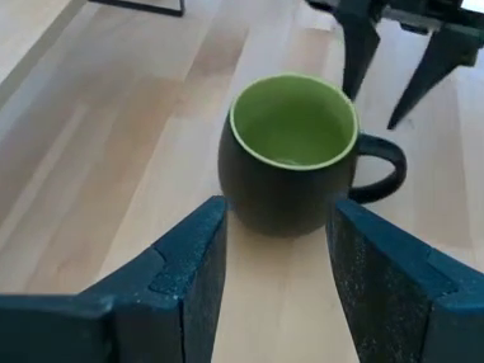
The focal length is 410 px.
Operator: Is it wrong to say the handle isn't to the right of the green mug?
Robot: yes
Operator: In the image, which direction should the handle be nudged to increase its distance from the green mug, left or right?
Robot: right
